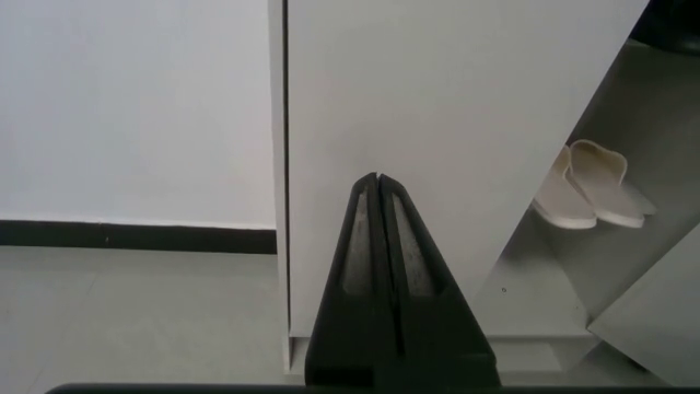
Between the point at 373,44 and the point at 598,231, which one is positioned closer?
the point at 373,44

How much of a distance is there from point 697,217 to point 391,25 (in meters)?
0.39

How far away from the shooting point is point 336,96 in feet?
0.76

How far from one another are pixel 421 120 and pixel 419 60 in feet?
0.14

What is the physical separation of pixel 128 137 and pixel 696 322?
2.433 feet

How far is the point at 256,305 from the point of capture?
23.39 inches

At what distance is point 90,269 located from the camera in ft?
2.02

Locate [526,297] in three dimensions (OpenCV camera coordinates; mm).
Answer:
(264, 140, 523)

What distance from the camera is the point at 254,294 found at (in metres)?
0.61

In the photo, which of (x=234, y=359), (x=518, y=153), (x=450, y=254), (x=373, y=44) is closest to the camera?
(x=373, y=44)

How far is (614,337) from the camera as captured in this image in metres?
0.46

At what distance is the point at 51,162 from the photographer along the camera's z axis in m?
0.54

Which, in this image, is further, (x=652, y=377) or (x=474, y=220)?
(x=652, y=377)

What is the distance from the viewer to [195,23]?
423 mm

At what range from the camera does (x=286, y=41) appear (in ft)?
0.67

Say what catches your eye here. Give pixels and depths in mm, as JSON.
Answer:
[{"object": "floor", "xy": [131, 317], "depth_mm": 564}, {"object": "white slippers", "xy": [596, 186], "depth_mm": 404}]

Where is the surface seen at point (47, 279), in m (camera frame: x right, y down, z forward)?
(-0.497, 0.130, 0.597)

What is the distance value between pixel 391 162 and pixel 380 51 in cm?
8.2
